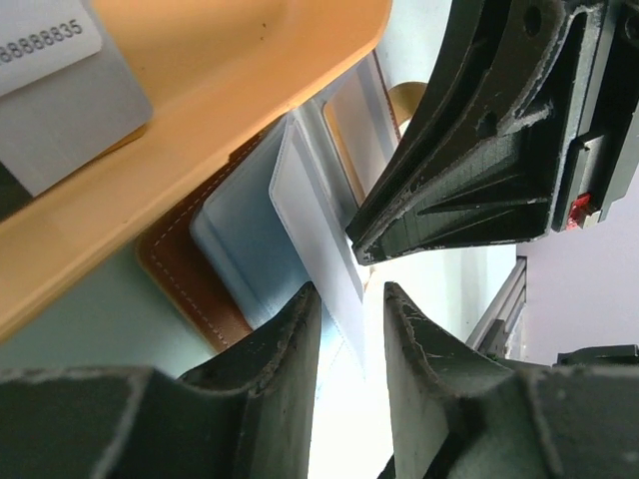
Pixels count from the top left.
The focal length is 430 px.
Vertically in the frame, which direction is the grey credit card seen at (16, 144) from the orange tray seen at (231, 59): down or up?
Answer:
Down.
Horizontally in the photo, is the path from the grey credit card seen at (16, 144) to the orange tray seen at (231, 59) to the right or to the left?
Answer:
Right.
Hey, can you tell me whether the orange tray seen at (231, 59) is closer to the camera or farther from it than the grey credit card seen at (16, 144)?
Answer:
Farther.
